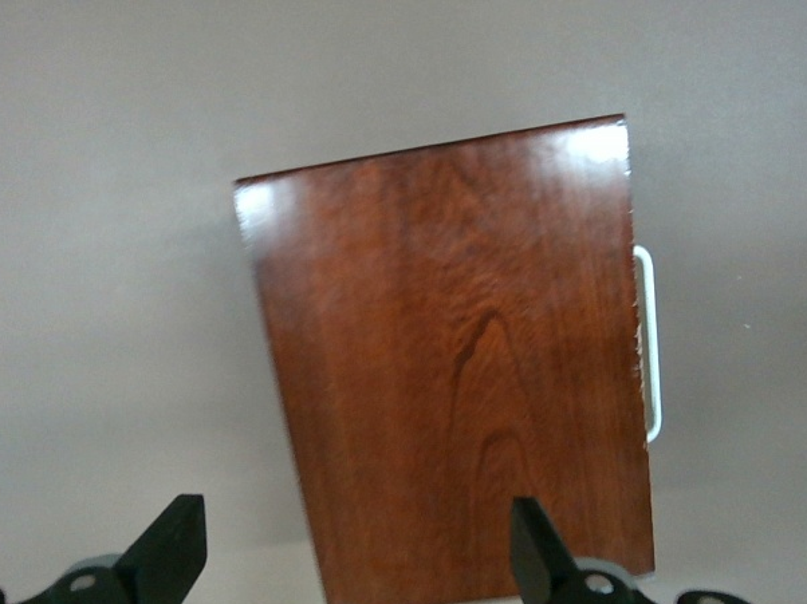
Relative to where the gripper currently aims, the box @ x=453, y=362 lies 0.054 m to the right and 0.020 m up.
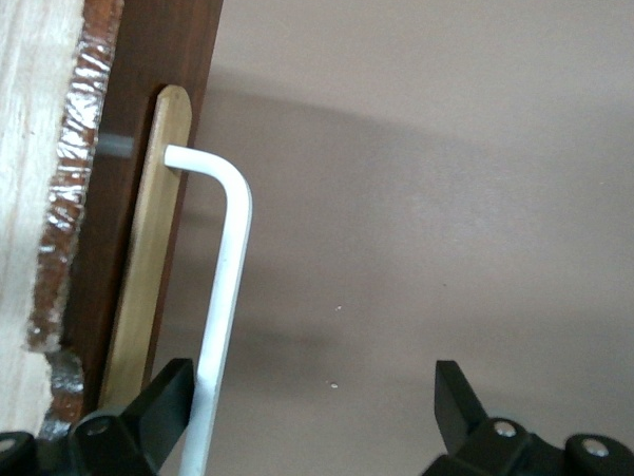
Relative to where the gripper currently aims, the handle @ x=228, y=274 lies 0.028 m to the left and 0.048 m up.
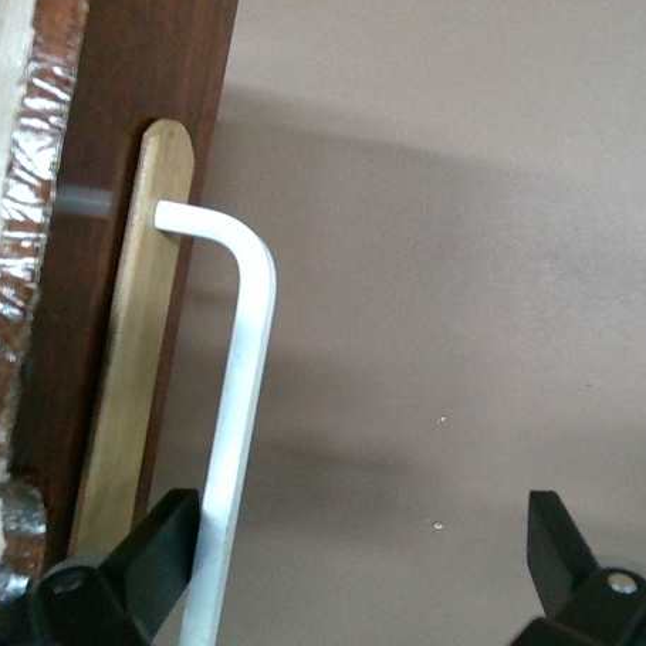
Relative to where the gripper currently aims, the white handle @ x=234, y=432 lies 0.031 m to the left and 0.034 m up.
